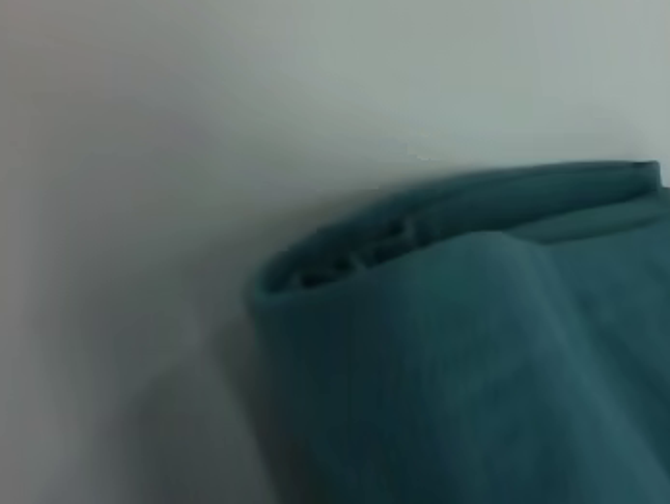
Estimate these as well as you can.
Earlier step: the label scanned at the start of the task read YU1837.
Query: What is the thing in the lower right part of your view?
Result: Something that looks like folded cloth
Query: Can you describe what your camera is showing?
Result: A blurry, dim close-up shows a teal, fabric-like item with a narrow opening at its top, against a plain pale grey surface.
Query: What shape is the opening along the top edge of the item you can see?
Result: It is a long, narrow slit that is rounded at its left end.
Query: How far is the surface at (255, 491) located from the point at (49, 207)? Tell me briefly.
Result: About 6.2 centimeters.
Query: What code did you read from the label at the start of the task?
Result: YU1837
